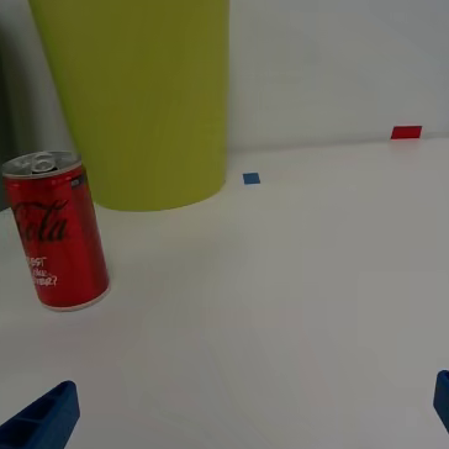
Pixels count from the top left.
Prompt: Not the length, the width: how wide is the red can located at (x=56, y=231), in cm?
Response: 5.0 cm, roughly.

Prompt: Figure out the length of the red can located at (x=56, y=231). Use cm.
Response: 11.2 cm or so.

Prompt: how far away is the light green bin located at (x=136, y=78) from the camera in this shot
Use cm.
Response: 43.4 cm, roughly.

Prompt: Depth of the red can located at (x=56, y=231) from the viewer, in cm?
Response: 32.1 cm or so.

